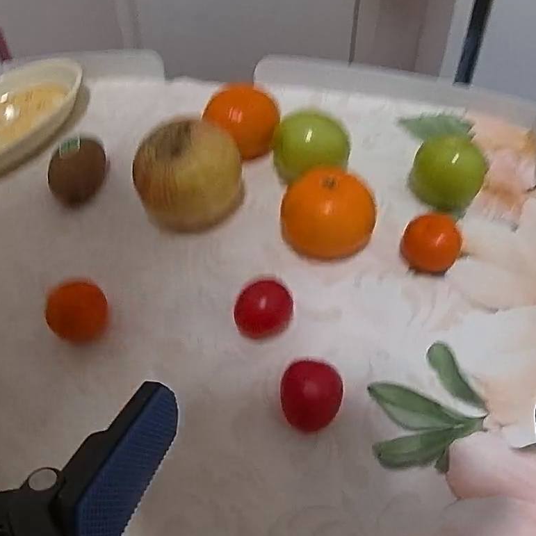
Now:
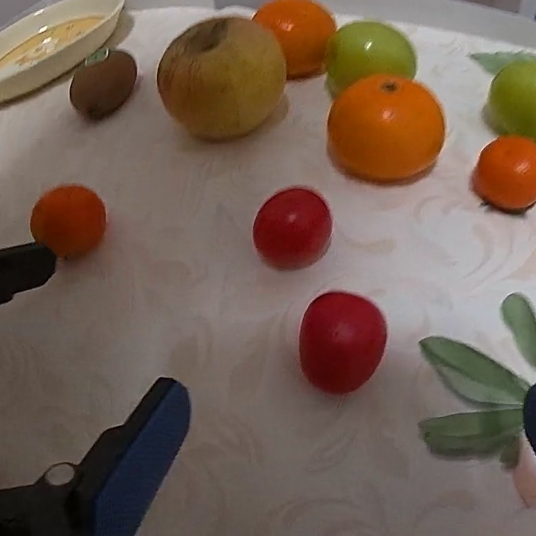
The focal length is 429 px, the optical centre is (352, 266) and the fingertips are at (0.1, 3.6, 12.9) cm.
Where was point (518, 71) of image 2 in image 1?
[437, 148]
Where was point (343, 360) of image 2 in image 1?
[313, 407]
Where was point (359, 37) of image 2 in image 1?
[301, 130]
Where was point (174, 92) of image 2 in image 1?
[152, 193]
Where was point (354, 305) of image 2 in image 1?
[317, 368]
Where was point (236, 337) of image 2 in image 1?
[231, 397]
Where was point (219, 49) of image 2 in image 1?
[186, 156]
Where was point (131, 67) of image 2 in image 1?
[100, 153]
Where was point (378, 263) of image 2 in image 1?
[330, 328]
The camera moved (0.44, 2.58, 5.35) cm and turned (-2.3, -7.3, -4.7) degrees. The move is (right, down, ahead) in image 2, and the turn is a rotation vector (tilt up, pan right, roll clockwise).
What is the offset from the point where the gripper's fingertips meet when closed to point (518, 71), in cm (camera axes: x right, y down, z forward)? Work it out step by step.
In image 1: (437, 148)
Lens distortion: too large to triangulate
Estimated depth ~ 20.6 cm
Right of the camera ~ 9.1 cm
Down from the camera ~ -10.7 cm
Offset = (right, down, depth) - fingertips = (9.1, -10.7, 20.6) - (0.1, 3.6, 12.9) = (9.0, -14.3, 7.7) cm
If I closed now, would that point be between the fingertips? no
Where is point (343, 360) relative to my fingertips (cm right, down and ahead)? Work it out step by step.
In image 1: (313, 407)
Lens distortion: too large to triangulate
Estimated depth ~ 13.1 cm
Right of the camera = (x - centre x) * depth / focal length = (343 - 352) * 13.1 / 429 = -0.3 cm
Down from the camera = (y - centre y) * depth / focal length = (360 - 266) * 13.1 / 429 = 2.9 cm
Offset = (right, down, depth) - fingertips = (-0.3, 2.9, 13.1) - (0.1, 3.6, 12.9) = (-0.4, -0.7, 0.2) cm
If I closed now, would that point be between the fingertips? yes
